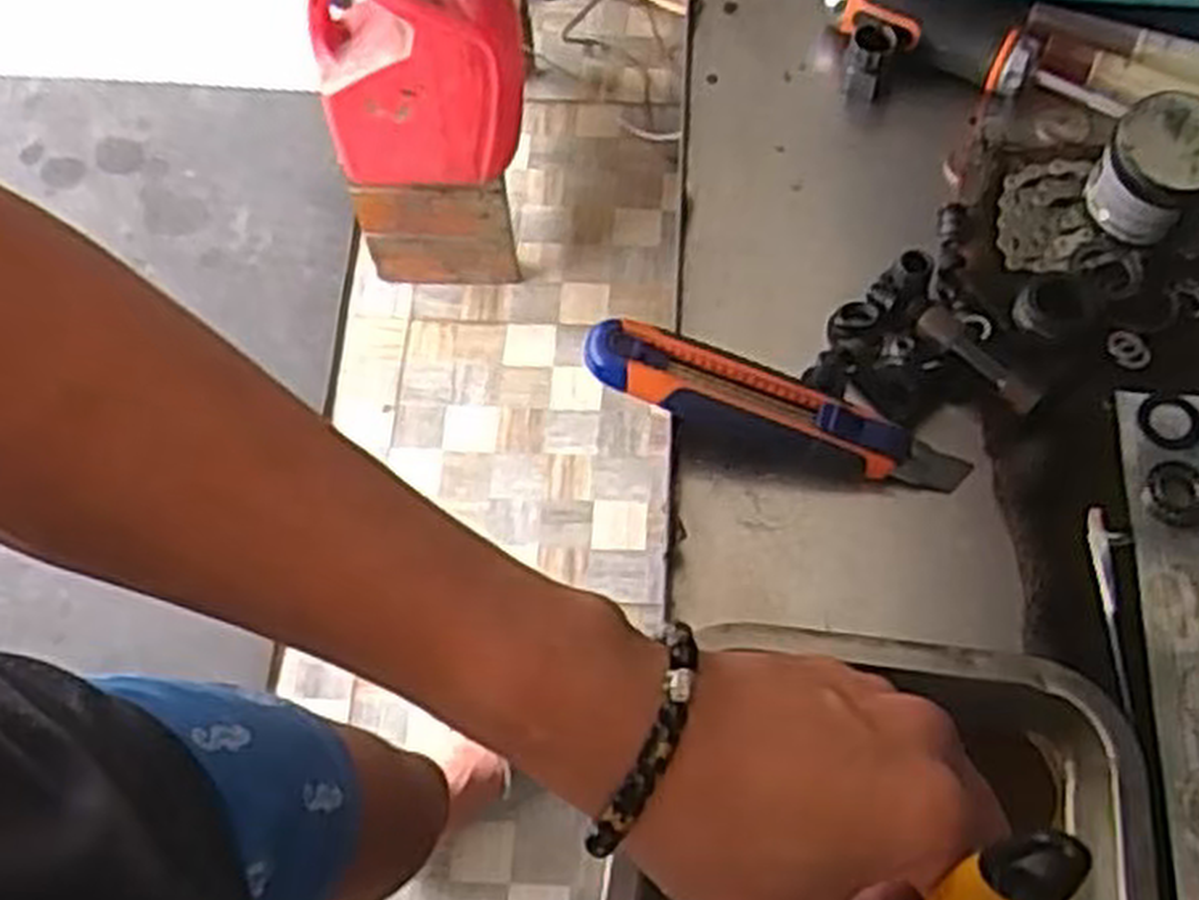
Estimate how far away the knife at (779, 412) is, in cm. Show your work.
Opposite edges: (584, 343), (964, 480)
Physical span parallel to the image plane ≈ 17.6 cm
Span in the image = √((964 − 584)² + (480 − 343)²) = 404 px
Focal length ≈ 1200 px
Distance from the camera = focal length × physical span / span in the image = 1200 × 17.6 / 404 = 52.3 cm
